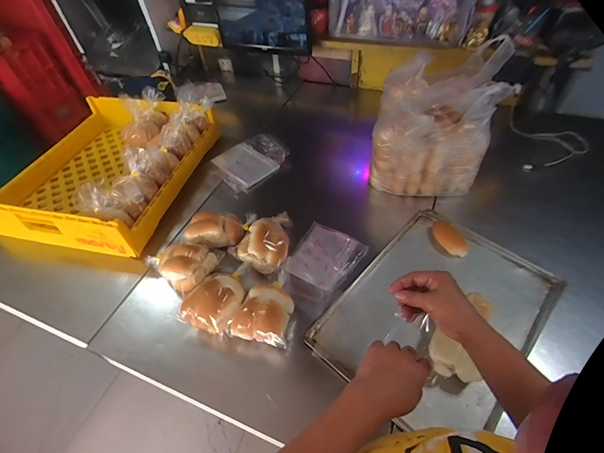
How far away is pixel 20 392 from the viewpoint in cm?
120.7

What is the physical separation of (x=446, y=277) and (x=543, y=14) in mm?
859

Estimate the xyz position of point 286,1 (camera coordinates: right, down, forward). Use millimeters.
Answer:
(-52, -754, 1046)

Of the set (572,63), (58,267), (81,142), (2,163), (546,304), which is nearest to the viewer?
(546,304)

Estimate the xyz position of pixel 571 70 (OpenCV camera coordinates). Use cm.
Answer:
(87.4, -50.7, 101.3)

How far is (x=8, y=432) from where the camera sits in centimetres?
115.1

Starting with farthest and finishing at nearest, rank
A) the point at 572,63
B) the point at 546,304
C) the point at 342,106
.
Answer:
the point at 342,106, the point at 572,63, the point at 546,304

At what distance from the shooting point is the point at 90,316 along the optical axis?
0.69m

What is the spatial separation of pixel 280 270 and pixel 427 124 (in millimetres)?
466

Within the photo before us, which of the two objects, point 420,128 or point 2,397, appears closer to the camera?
point 420,128

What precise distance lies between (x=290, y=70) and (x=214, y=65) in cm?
39.6

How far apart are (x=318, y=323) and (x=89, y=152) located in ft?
3.30

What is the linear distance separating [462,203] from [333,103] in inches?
28.74

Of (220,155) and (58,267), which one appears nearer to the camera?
(58,267)

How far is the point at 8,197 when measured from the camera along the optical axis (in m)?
0.88

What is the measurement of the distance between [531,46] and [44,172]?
1.56 metres

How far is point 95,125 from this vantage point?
3.721 feet

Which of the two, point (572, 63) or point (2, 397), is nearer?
point (572, 63)

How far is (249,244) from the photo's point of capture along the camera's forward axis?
69.9 cm

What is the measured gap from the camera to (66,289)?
73.4cm

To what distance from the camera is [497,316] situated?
2.041ft

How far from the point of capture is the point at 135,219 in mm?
796

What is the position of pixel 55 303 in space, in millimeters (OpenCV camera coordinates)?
(-562, 175, 713)
